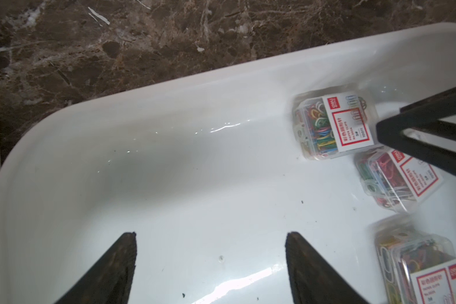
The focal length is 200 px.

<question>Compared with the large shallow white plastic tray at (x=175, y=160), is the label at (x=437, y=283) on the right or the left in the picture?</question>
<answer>right</answer>
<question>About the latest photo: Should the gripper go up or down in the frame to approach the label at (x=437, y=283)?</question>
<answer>down</answer>
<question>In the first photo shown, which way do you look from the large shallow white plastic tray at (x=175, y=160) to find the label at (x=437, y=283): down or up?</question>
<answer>down</answer>
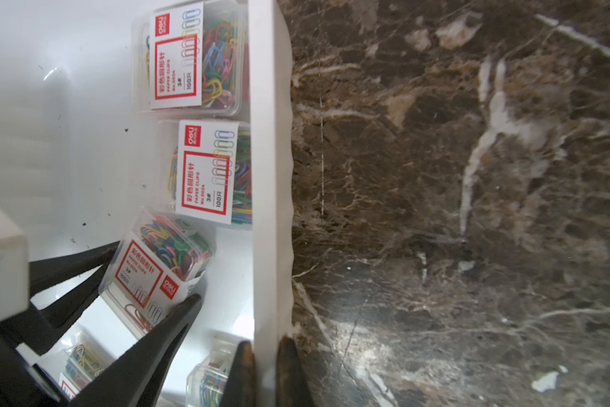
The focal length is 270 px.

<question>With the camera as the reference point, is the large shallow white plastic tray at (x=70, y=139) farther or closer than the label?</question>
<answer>farther</answer>
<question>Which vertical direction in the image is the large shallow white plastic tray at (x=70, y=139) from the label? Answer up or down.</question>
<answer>down</answer>
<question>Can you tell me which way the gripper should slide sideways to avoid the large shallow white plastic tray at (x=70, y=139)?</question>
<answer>right</answer>
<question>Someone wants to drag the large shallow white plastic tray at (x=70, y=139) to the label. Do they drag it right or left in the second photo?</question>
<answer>right</answer>
